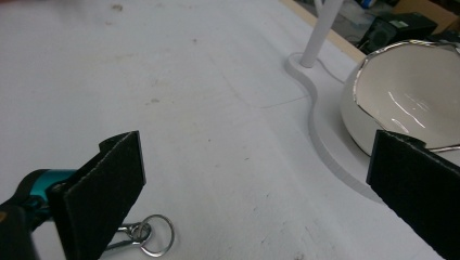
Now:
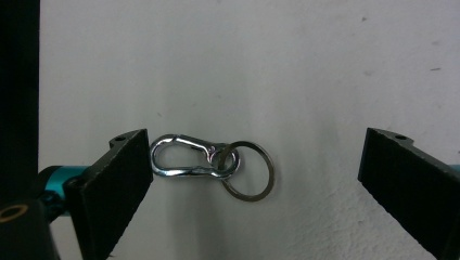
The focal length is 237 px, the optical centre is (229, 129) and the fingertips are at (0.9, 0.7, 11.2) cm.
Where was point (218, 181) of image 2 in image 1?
[137, 249]
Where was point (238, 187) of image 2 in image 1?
[151, 249]
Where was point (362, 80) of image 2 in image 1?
[215, 170]
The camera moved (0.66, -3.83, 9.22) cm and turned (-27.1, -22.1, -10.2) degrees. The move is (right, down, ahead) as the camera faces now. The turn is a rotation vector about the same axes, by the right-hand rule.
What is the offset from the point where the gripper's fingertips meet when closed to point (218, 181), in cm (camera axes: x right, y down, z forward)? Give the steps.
Same point in image 1: (137, 249)
Lens distortion: small
Without the rotation = (137, 249) rotated by (27.1, 22.1, 10.2) degrees = (230, 116)
Shift in y = 116 - 181 = -65 px
Pixels from centre = 116 - 129 = -13 px
Depth = (focal length * move down - pixels from centre * move ahead) / shift = (237 * (-3.83) - (-13) * 9.22) / (-65) = (-907.71 - (-119.86)) / (-65) = -787.85 / (-65) = 12.1 cm
Right of the camera = (x - centre x) * depth / focal length = (218 - 229) * 12.1 / 237 = -0.6 cm
Down from the camera = (y - centre y) * depth / focal length = (181 - 129) * 12.1 / 237 = 2.7 cm
Offset = (right, down, depth) - fingertips = (-0.6, 2.7, 12.1) - (0.9, 0.7, 11.2) = (-1.5, 2.0, 0.9) cm
Between the fingers? no
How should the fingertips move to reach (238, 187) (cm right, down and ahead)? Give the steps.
Same point in image 1: (151, 249)
Lens distortion: small
Without the rotation = (151, 249) rotated by (27.1, 22.1, 10.2) degrees = (241, 119)
Shift in y = 119 - 187 = -68 px
Pixels from centre = 119 - 129 = -10 px
Depth = (focal length * move down - pixels from centre * move ahead) / shift = (237 * (-3.83) - (-10) * 9.22) / (-68) = (-907.71 - (-92.2)) / (-68) = -815.51 / (-68) = 12.0 cm
Right of the camera = (x - centre x) * depth / focal length = (238 - 229) * 12.0 / 237 = 0.5 cm
Down from the camera = (y - centre y) * depth / focal length = (187 - 129) * 12.0 / 237 = 2.9 cm
Offset = (right, down, depth) - fingertips = (0.5, 2.9, 12.0) - (0.9, 0.7, 11.2) = (-0.4, 2.2, 0.8) cm
Between the fingers? no
